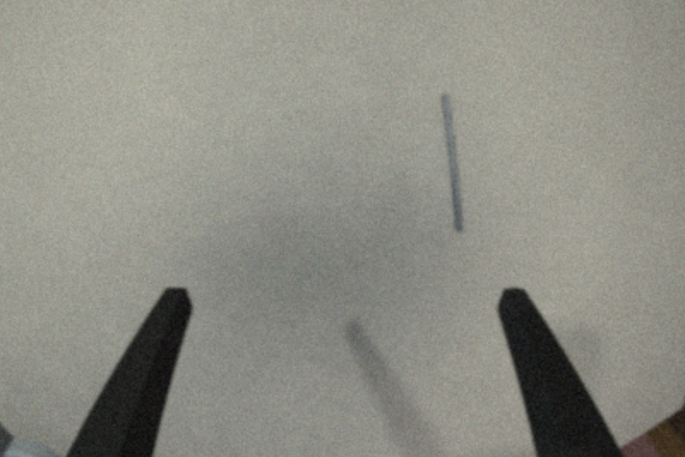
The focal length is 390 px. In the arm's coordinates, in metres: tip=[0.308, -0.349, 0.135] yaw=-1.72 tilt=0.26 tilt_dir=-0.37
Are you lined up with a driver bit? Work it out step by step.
Driver bit: pixel (452, 161)
Where the gripper would land: (333, 200)
Gap right in the picture ≈ 0.056 m
Gap up in the picture ≈ 0.019 m
Picture right, in the arm's axes = (cos(yaw), sin(yaw)) = (cos(-1.72), sin(-1.72)) = (-0.149, -0.989)
Picture up, in the arm's axes = (-sin(yaw), cos(yaw)) = (0.989, -0.149)
Move = gap right · picture right + gap up · picture up = 0.056 · (-0.149, -0.989) + 0.019 · (0.989, -0.149) = (0.010, -0.058) m
Target = tip + move = (0.308, -0.349) + (0.010, -0.058) = (0.318, -0.407) m
Length of the move = √(0.010² + (-0.058)²) = 0.059 m
Lined up (within 0.02 m)? 0.059 ≥ 0.02, so no
